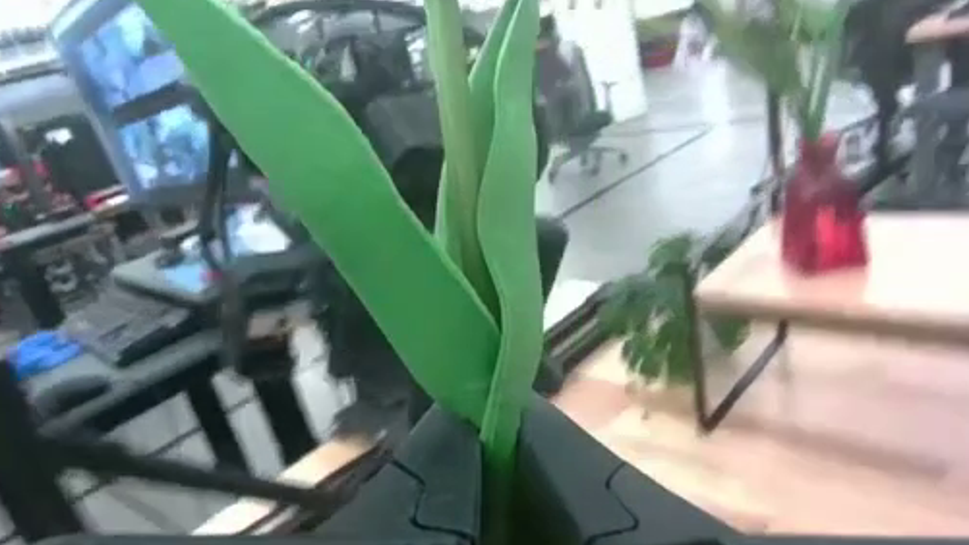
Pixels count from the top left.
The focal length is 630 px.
The span of the red vase @ (824, 217) along its longest direction is 10.7cm.
